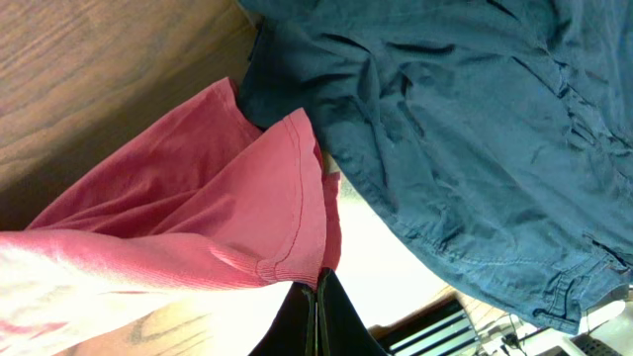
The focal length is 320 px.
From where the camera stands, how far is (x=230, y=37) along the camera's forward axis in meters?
0.304

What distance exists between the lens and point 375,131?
0.297 metres

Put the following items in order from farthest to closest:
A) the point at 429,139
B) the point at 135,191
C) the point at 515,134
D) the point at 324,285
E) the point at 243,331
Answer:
1. the point at 243,331
2. the point at 135,191
3. the point at 429,139
4. the point at 515,134
5. the point at 324,285

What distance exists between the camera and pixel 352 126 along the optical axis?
0.300 m

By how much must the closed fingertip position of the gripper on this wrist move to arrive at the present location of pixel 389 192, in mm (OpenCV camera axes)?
(73, -19, 216)

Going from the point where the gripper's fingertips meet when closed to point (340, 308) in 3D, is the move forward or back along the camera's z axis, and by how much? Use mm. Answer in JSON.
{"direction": "back", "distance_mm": 26}

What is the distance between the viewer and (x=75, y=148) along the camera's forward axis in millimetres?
323

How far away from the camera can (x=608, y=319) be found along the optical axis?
40.8 cm

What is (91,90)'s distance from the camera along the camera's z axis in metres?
0.309

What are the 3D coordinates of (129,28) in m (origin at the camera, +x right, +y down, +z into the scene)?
(-0.172, -0.138, 0.296)

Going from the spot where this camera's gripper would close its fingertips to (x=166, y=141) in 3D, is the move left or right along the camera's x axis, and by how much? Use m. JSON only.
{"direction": "left", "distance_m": 0.143}

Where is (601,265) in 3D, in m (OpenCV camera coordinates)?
(0.301, 0.093, 0.332)

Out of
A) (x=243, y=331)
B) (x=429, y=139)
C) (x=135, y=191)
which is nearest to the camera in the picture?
(x=429, y=139)

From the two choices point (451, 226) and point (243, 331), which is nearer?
point (451, 226)

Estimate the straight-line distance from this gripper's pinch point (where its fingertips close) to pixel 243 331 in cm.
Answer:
34.6

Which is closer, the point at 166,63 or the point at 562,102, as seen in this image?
the point at 562,102

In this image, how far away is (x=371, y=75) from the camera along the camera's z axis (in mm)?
287

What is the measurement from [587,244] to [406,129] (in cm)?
22.4

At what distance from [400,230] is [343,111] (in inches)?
5.34

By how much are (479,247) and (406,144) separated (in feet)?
0.415

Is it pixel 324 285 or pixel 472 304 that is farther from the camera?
pixel 472 304

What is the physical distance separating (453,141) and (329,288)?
0.246 metres

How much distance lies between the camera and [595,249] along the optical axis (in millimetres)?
321

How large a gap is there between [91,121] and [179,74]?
0.332ft

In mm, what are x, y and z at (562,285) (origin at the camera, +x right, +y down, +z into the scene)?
(275, 120, 351)

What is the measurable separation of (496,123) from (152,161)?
1.010 ft

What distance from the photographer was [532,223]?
313mm
